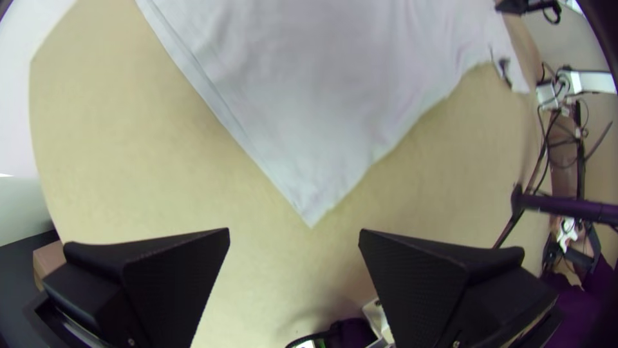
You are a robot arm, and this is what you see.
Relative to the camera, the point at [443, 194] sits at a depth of 8.3 inches.
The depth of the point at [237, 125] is 7.3 inches.
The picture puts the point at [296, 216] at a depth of 7.6 inches.
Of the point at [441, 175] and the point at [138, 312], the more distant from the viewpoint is the point at [441, 175].
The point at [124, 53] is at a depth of 6.6 inches.
